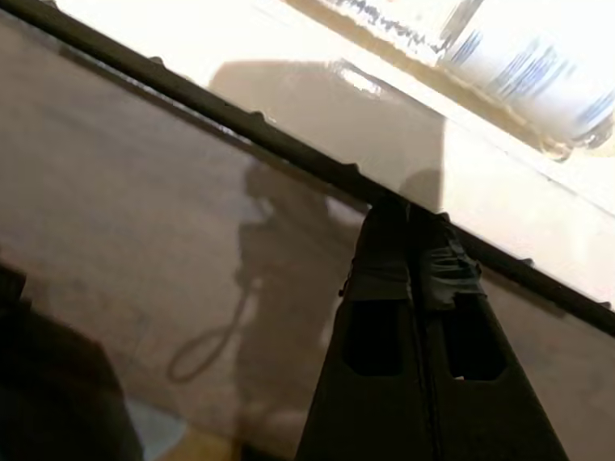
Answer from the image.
what is distance of the point at (203, 291) to the camera
I need it in cm. 55.3 cm
Which has the larger distance to the camera, the point at (271, 206) or the point at (28, 425)? the point at (271, 206)
What depth does the camera see the point at (262, 194) at, in cm? 53.0 cm
Estimate depth: the point at (159, 311). I need it in cm. 55.9 cm
The point at (28, 425) to the point at (145, 350), how far, in cm? 18.9 cm
Estimate the distance between the camera and the point at (145, 350). I need it in cm. 56.7 cm
distance from camera to the point at (70, 322), in cm? 56.4 cm
